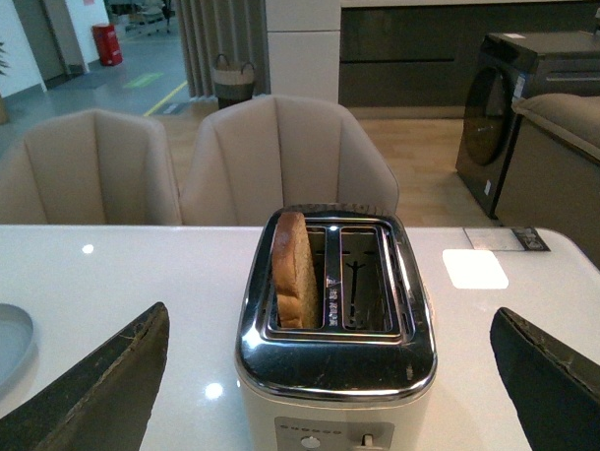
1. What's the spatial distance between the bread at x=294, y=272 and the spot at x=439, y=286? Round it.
approximately 39 cm
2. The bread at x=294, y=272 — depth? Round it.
approximately 31 cm
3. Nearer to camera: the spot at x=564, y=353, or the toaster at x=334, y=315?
the spot at x=564, y=353
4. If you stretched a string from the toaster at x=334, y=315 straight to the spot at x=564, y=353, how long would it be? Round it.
approximately 24 cm
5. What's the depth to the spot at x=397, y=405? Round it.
approximately 26 cm
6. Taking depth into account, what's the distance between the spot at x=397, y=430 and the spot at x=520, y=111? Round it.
approximately 189 cm
